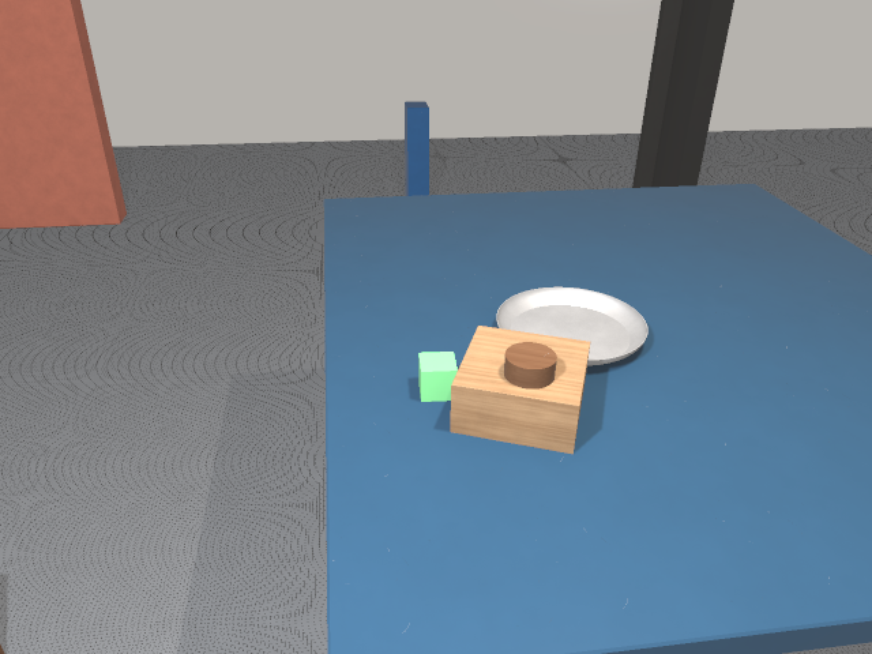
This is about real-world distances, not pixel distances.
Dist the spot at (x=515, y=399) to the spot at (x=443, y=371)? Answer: 3.8 inches
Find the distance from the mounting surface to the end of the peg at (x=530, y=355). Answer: 0.9 inches
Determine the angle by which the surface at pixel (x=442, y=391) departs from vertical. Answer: 0°
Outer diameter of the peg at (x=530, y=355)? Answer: 1.9 inches
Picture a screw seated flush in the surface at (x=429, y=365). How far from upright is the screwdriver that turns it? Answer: 2°
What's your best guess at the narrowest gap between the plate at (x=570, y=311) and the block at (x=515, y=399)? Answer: 0.6 inches
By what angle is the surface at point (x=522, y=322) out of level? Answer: 1°
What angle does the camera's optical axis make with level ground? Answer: 30°
